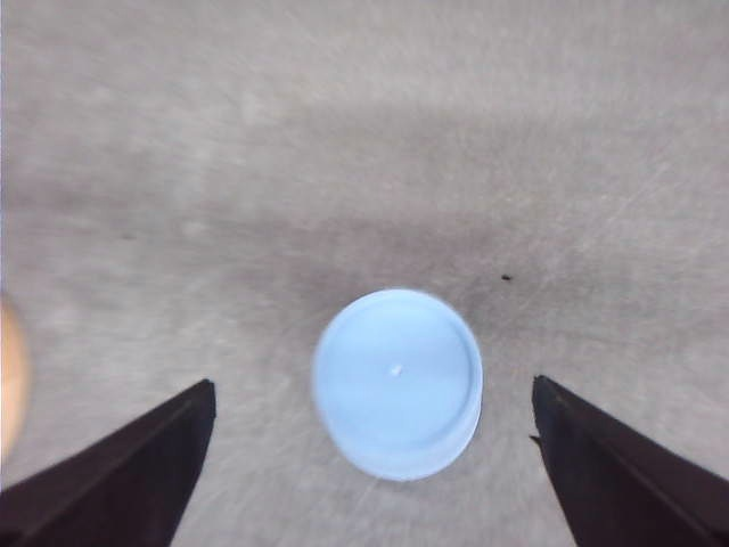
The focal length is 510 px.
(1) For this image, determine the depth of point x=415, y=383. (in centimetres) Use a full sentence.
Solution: Point x=415, y=383 has a depth from the camera of 16.8 cm.
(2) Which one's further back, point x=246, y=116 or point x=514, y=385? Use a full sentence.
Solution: Of point x=246, y=116 and point x=514, y=385, the one farther from the camera is point x=246, y=116.
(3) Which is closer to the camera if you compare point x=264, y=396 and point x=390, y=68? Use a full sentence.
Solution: Of point x=264, y=396 and point x=390, y=68, the shallower in depth is point x=264, y=396.
